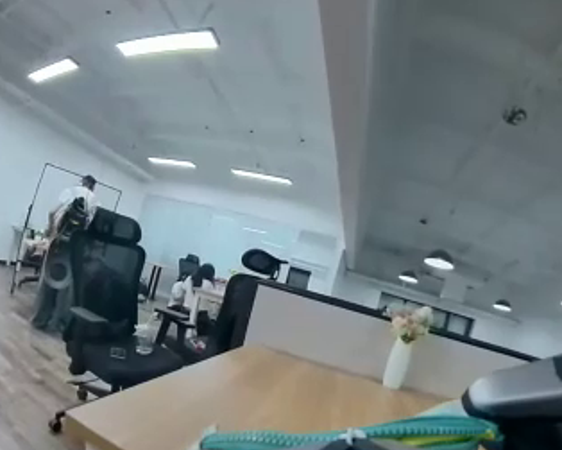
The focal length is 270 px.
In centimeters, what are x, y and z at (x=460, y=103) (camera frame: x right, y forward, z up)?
(194.2, 272.4, 154.5)

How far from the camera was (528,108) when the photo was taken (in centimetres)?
220.8

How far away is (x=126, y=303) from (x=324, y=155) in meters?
4.330

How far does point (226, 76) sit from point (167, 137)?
261.0 cm

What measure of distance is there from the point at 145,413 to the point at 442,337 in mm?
975

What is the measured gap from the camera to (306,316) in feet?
3.234

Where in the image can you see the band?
(276, 440)

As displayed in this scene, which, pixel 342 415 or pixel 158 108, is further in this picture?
pixel 158 108

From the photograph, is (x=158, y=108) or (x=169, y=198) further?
(x=169, y=198)

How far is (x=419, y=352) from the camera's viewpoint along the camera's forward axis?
0.834 m

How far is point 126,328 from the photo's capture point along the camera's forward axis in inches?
58.47

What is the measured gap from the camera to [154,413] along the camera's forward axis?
0.348 meters

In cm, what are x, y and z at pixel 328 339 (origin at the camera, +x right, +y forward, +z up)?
(16.9, 93.8, -42.6)

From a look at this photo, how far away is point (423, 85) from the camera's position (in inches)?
110.50

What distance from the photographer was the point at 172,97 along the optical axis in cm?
469.7

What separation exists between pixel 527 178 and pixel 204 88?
4.932 meters

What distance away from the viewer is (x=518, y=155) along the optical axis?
9.076 ft

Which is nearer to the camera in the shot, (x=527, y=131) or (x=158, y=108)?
(x=527, y=131)
